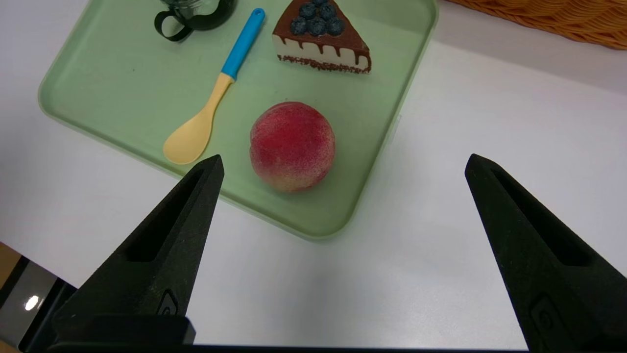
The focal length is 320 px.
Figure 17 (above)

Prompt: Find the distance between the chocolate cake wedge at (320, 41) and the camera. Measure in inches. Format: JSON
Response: {"result_in": 11.0}

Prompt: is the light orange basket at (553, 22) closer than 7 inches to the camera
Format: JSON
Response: {"result": false}

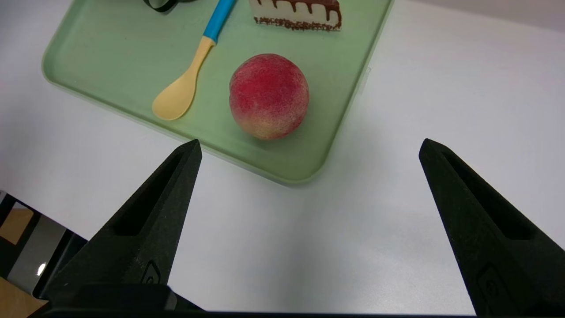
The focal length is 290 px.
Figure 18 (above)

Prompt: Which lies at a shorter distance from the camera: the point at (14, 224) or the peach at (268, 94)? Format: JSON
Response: {"result": "peach at (268, 94)"}

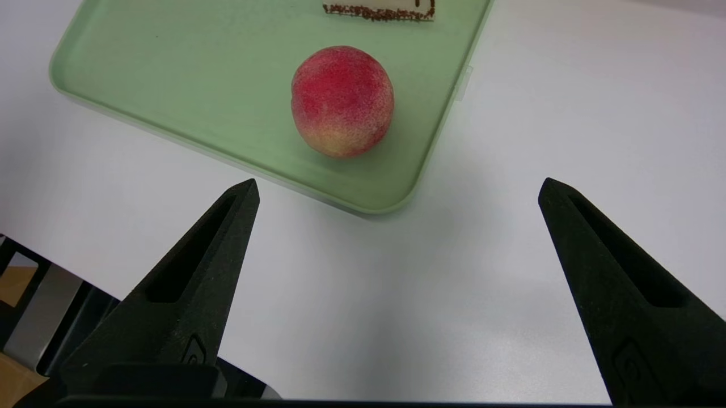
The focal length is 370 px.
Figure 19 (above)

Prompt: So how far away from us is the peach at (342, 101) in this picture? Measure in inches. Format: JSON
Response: {"result_in": 9.0}

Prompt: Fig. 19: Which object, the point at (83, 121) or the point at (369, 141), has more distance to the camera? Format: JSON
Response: {"result": "point at (83, 121)"}

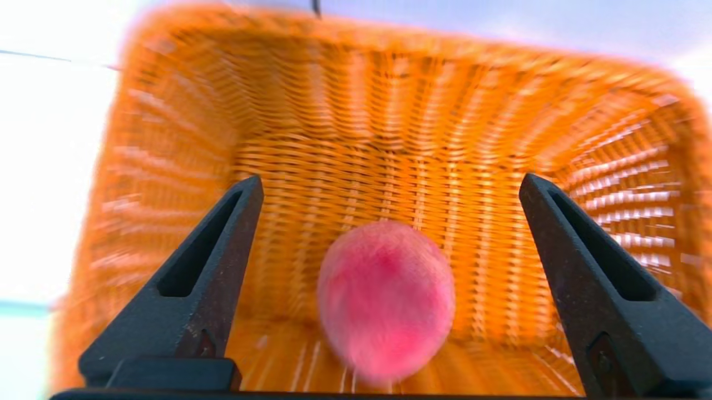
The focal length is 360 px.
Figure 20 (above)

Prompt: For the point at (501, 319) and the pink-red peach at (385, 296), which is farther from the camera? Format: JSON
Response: {"result": "point at (501, 319)"}

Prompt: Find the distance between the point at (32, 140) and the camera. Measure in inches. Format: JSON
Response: {"result_in": 9.8}

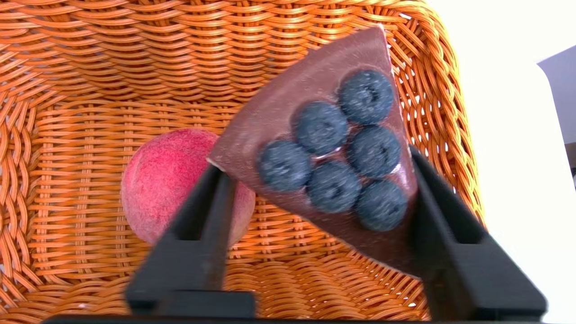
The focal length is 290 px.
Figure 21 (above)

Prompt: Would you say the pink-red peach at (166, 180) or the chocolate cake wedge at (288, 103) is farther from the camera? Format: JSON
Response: {"result": "pink-red peach"}

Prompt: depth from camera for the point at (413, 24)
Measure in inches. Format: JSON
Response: {"result_in": 6.9}

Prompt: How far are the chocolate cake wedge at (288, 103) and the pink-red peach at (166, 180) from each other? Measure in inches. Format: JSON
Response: {"result_in": 3.2}

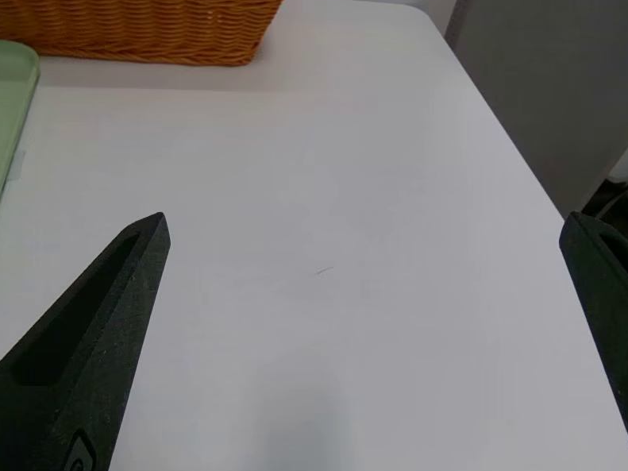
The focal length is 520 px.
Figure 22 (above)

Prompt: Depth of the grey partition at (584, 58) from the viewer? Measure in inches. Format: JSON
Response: {"result_in": 30.4}

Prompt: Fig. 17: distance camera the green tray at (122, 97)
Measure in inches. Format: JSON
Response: {"result_in": 13.8}

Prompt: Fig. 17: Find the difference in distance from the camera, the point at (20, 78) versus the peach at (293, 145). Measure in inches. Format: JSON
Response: {"result_in": 5.6}

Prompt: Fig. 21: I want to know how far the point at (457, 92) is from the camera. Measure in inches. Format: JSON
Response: {"result_in": 6.6}

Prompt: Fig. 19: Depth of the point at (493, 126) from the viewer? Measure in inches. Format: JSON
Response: {"result_in": 10.9}

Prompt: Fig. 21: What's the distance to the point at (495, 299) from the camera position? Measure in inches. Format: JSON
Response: {"result_in": 2.6}

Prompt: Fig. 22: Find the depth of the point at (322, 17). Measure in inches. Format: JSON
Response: {"result_in": 22.8}

